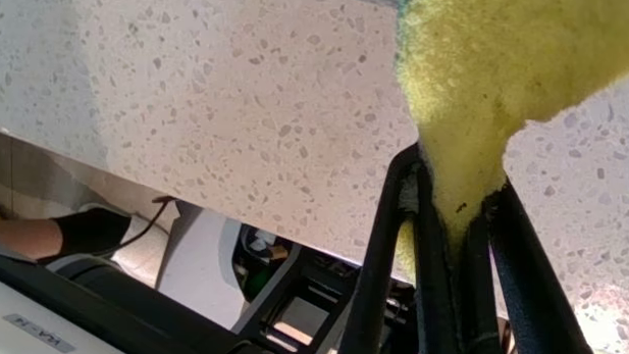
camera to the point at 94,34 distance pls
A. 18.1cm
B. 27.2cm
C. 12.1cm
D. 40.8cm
B
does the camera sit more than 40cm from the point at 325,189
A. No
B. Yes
A
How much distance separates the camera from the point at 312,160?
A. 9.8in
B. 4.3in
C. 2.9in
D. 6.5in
A
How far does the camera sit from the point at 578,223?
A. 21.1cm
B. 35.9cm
A
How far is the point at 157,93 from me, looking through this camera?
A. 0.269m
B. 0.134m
A
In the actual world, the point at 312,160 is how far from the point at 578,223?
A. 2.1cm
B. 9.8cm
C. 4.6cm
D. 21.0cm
B
